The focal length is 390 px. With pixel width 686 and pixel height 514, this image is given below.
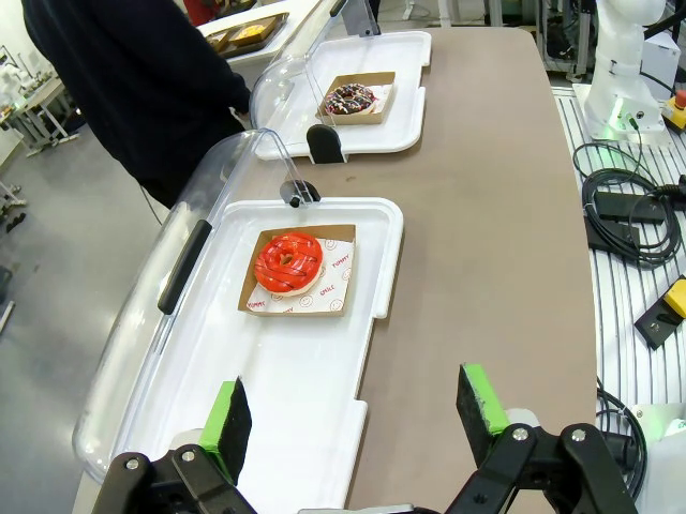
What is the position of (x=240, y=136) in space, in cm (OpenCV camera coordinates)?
(-12.3, -15.2, 44.2)

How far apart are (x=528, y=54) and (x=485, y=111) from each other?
0.909 feet

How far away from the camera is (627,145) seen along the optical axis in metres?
0.679

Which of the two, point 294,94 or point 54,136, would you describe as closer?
point 294,94

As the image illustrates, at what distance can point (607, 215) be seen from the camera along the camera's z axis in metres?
0.598

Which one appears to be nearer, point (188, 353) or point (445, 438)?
point (445, 438)

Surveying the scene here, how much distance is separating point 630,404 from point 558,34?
2.477m

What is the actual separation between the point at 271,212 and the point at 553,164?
44.7 centimetres

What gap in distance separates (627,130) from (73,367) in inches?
99.68

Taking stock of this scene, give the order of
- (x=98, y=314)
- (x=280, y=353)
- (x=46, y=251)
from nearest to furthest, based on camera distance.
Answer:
(x=280, y=353)
(x=98, y=314)
(x=46, y=251)

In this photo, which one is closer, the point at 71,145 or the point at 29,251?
the point at 29,251

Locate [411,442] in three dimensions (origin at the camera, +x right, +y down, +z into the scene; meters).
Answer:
(0.072, 0.190, 0.375)

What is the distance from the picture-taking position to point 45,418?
1583 millimetres

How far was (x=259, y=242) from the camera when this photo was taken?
1.775 feet

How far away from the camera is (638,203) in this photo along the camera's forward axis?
58.9 centimetres

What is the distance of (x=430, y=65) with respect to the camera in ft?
2.480

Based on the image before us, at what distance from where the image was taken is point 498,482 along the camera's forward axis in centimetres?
7.3

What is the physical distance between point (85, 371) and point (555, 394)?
212.1 centimetres

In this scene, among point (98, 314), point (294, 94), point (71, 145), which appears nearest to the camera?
point (294, 94)

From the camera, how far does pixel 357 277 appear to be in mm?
490

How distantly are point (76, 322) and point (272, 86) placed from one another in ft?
6.766

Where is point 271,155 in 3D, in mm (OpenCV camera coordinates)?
(-126, -190, 666)

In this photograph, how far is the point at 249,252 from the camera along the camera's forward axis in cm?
56.2
